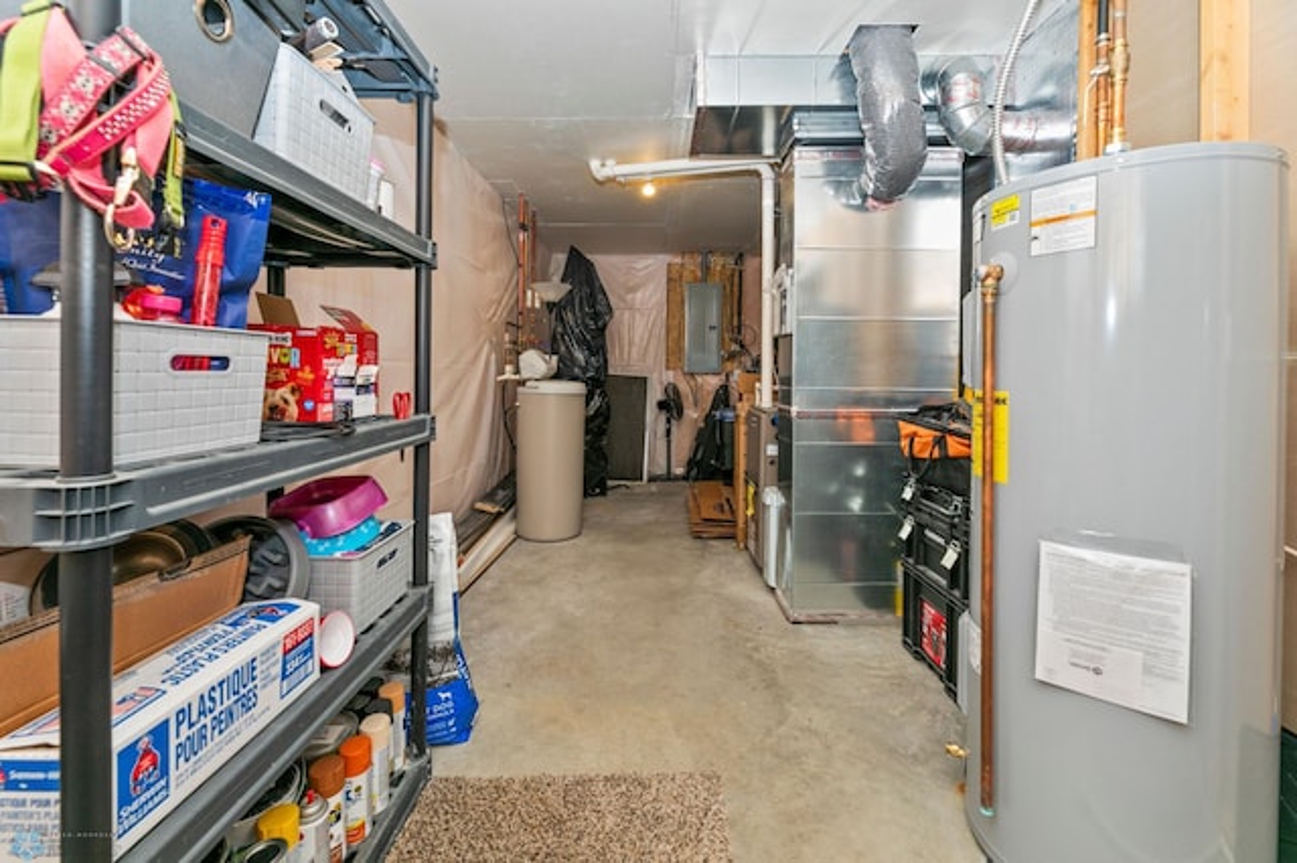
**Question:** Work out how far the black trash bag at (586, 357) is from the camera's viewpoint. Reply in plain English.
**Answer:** The distance between the lens and the black trash bag at (586, 357) is 4.521 m.

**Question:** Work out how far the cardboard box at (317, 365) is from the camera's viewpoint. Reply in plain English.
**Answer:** The distance between the lens and the cardboard box at (317, 365) is 1.131 m.

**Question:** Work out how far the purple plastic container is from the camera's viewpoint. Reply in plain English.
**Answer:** The distance between the lens and the purple plastic container is 1.248 m.

